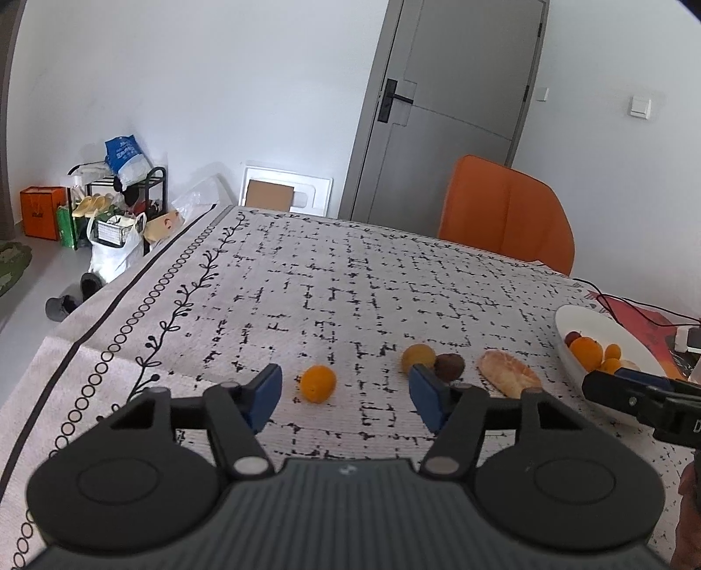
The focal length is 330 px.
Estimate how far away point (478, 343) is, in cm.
29.8
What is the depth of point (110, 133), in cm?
135.3
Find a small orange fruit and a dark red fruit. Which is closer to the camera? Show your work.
Small orange fruit: at (318, 384), depth ~ 20.1 cm
Dark red fruit: at (450, 366), depth ~ 24.1 cm
Comparison: 20.1 < 24.1
Answer: small orange fruit
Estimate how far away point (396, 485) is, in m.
0.05
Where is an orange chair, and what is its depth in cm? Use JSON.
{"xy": [508, 212], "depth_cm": 79.8}
